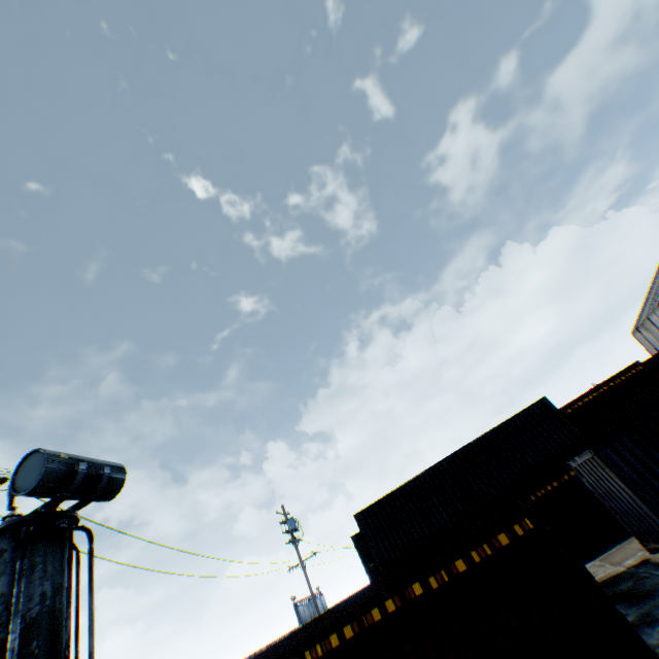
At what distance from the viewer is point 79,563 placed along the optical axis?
6.88m

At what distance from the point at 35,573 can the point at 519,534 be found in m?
8.39

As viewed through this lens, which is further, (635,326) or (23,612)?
(635,326)

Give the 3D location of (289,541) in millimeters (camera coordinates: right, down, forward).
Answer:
(-2660, 14198, 22109)

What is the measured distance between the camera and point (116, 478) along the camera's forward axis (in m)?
7.10

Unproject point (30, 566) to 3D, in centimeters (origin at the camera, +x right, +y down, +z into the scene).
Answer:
(-509, 404, 561)

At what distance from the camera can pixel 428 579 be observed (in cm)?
596

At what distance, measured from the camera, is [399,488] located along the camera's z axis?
17891 mm

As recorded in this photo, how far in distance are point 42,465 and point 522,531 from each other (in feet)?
28.6

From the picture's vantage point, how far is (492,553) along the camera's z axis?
5855mm

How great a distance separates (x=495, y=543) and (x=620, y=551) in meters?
10.3

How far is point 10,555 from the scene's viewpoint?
5637mm

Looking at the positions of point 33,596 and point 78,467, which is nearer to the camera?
point 33,596

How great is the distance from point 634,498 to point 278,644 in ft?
32.3

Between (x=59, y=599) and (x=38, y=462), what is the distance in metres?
2.32

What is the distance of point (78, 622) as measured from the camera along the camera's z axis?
6.29 m

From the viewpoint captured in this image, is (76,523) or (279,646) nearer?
(279,646)

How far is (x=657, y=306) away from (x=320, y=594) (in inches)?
2600

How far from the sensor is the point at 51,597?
18.2ft

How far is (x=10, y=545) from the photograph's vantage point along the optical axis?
226 inches

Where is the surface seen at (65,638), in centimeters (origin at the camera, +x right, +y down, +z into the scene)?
(-437, 512, 546)

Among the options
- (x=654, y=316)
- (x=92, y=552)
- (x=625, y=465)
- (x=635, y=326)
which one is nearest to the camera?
(x=92, y=552)

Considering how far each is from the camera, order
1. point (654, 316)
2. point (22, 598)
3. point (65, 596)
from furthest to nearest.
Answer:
point (654, 316), point (65, 596), point (22, 598)
